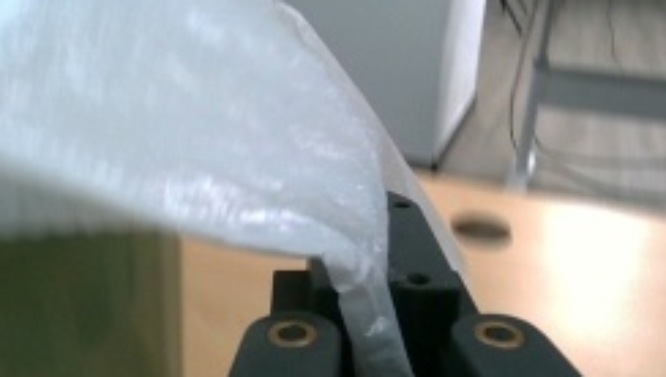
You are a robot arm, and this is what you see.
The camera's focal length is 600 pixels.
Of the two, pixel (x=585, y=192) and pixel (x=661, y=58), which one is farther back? pixel (x=661, y=58)
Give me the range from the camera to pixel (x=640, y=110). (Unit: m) 1.79
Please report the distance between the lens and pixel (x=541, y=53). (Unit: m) 1.80
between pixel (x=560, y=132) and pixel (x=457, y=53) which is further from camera pixel (x=560, y=132)
